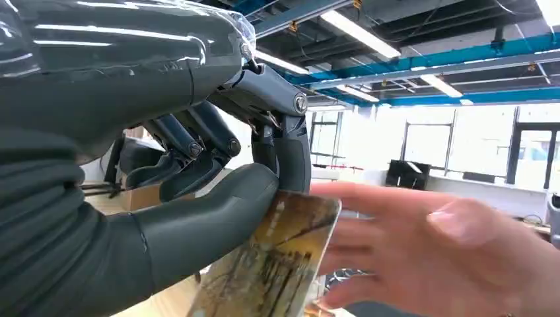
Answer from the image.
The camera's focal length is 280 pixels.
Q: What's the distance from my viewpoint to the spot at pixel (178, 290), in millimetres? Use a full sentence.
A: The distance from the camera to the spot at pixel (178, 290) is 513 mm.
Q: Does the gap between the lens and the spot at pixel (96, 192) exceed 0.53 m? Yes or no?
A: yes
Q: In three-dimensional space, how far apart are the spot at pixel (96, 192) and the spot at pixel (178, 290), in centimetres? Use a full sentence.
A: From the spot at pixel (96, 192) to the spot at pixel (178, 290) it is 80.0 cm.
